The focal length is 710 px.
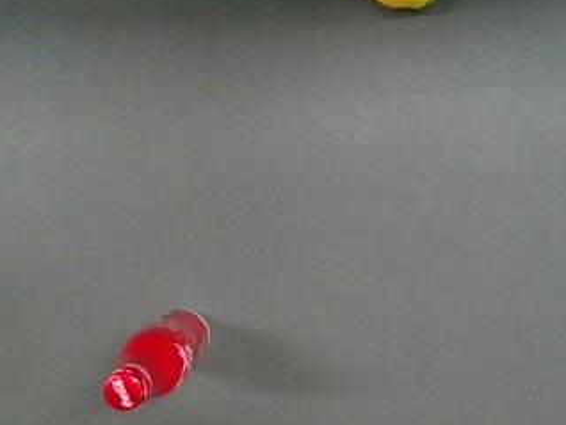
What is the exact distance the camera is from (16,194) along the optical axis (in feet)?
2.056

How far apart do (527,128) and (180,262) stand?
318 millimetres

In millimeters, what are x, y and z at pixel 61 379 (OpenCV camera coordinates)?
(-201, 152, 633)

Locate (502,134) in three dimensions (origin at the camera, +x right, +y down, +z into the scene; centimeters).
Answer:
(18.5, -6.6, 60.0)

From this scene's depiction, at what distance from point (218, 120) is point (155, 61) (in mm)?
72

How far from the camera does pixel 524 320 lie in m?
0.609

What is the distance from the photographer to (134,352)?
0.489m

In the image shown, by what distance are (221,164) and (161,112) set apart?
0.068m

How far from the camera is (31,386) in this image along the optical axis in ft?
2.084

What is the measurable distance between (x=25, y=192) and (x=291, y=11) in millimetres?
277

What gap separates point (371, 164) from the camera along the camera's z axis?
608 millimetres

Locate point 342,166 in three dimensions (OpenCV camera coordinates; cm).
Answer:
(5.1, -3.9, 61.0)

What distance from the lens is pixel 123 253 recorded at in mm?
624

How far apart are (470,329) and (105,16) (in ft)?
1.352

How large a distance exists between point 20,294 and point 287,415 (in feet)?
0.860

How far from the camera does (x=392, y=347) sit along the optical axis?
24.22 inches

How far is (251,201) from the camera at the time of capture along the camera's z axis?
616 mm

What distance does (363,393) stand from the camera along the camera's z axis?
61.8cm
